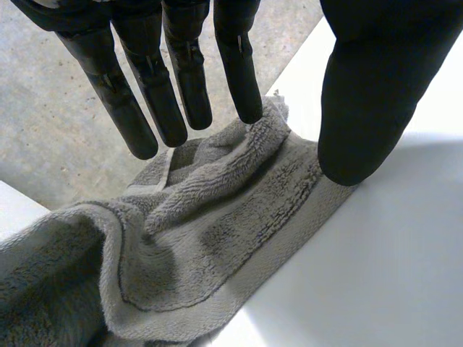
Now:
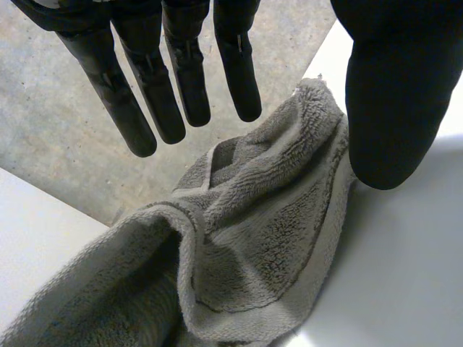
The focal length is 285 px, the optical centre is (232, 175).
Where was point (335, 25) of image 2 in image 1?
[308, 39]
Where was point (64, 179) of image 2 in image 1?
[14, 162]
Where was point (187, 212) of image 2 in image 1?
[116, 212]
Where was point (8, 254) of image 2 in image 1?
out of view
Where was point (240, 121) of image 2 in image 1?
hidden
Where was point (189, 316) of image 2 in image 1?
[109, 315]
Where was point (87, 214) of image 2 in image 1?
[37, 201]
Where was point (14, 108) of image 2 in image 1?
out of view
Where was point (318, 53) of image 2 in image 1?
[289, 65]
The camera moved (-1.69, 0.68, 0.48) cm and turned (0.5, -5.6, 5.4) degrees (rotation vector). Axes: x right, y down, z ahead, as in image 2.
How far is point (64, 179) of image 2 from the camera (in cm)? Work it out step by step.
Same point in image 1: (14, 162)
Lens distortion: small
Without the rotation = (14, 162) rotated by (-0.5, 5.6, -5.4) degrees = (55, 183)
Disparity in x = 55 - 64 = -9 px, too small to triangulate
Estimated depth ≈ 41.1 cm
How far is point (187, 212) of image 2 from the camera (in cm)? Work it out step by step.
Same point in image 1: (116, 212)
Lens distortion: small
Without the rotation = (116, 212) rotated by (-0.5, 5.6, -5.4) degrees = (151, 222)
Disparity in x = 151 - 187 = -36 px
Pixels from centre = 151 - 232 = -81 px
Depth = (focal length * move right - pixels from centre * move ahead) / disparity = (285 * (-1.69) - (-81) * 0.48) / (-36) = (-481.65 - (-38.88)) / (-36) = -442.77 / (-36) = 12.3 cm
